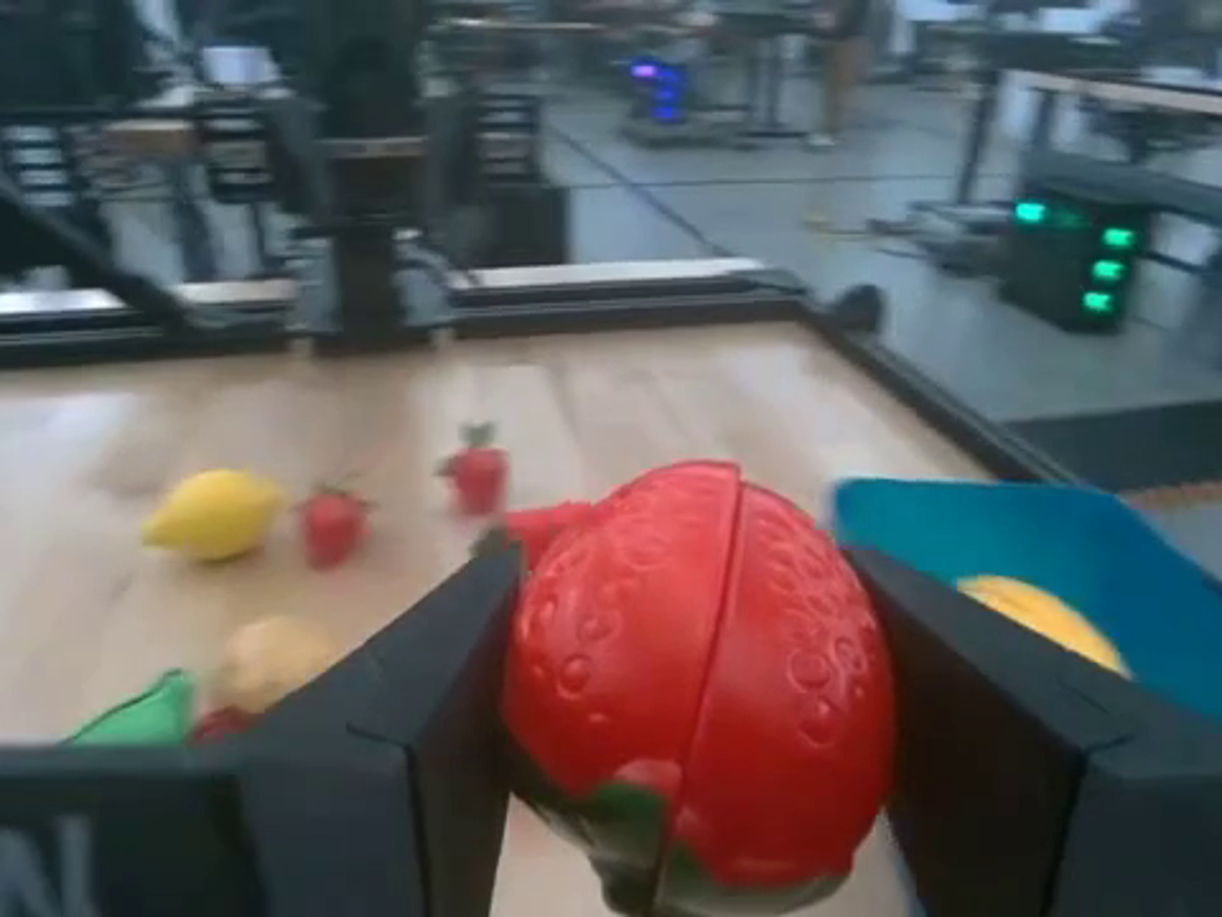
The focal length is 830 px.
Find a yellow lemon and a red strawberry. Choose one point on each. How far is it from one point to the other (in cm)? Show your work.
Yellow lemon: at (210, 523), depth ≈ 39.1 cm
Red strawberry: at (332, 513), depth ≈ 40.4 cm
Gap across the image ≈ 5.5 cm
Depth gap = 40.4 - 39.1 = 1.3 cm
Distance = √(gap across the image² + depth gap²) = √(5.5² + 1.3²) = 5.7 cm
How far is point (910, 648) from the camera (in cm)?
7.9
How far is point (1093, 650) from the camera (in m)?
0.314
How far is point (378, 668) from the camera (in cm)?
7.0
